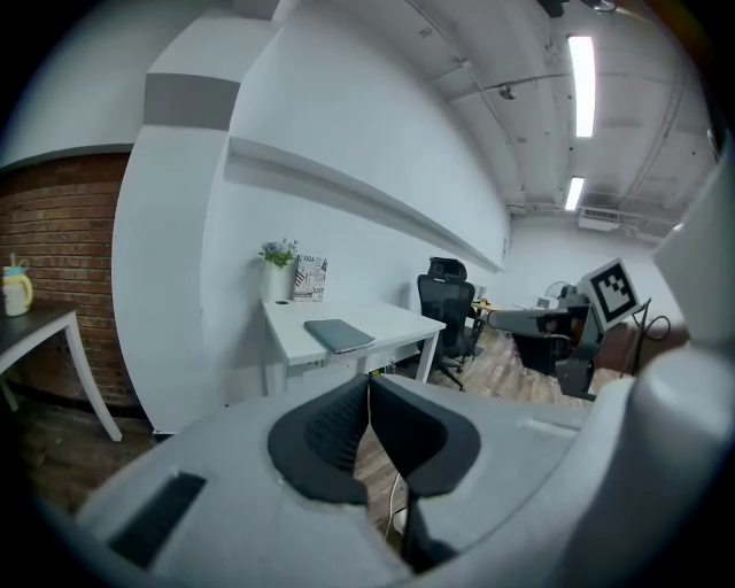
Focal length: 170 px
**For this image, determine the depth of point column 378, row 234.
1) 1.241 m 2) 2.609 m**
1

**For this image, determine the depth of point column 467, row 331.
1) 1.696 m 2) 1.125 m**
1

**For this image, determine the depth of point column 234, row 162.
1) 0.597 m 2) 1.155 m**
1

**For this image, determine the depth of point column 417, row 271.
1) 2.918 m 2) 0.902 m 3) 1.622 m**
3

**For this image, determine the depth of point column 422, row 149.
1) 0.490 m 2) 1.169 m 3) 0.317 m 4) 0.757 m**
2

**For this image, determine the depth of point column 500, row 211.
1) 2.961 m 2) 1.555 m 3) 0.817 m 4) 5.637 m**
1

